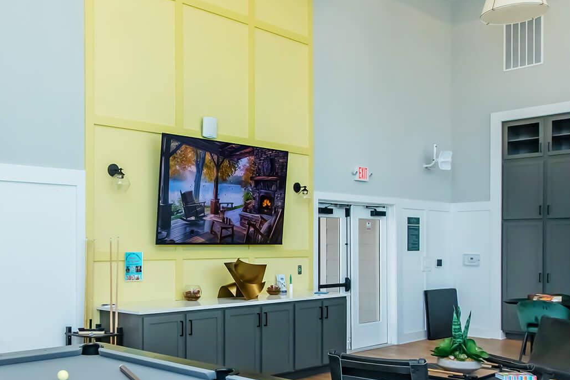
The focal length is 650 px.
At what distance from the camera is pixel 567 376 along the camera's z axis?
4564 mm

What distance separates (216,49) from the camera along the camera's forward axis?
6838 mm

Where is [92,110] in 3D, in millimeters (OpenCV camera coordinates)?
(-1677, -680, 5602)

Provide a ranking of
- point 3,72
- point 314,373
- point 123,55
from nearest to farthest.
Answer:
1. point 3,72
2. point 123,55
3. point 314,373

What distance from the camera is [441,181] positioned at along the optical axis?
33.7 ft

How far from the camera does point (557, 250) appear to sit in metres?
9.14

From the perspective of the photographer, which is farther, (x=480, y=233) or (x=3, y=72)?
(x=480, y=233)

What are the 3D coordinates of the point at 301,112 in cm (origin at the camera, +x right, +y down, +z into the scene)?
(16, -87, 781)

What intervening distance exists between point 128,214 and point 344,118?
3619 millimetres

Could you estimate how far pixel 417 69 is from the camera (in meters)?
9.92

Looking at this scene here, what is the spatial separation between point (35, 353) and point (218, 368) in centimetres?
114

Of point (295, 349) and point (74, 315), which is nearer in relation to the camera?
point (74, 315)

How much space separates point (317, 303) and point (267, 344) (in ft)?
2.84

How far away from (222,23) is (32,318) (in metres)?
3.61

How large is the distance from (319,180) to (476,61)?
3.73 metres

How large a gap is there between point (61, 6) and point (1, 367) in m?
3.46

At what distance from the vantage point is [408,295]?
945 cm

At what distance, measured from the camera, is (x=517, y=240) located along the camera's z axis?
9.55 m

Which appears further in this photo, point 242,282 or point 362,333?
point 362,333

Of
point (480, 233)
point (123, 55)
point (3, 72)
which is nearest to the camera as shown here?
point (3, 72)

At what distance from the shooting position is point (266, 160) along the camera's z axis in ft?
23.2

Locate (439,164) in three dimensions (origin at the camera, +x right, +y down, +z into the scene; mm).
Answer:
(2187, -319, 10096)

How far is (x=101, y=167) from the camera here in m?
5.64
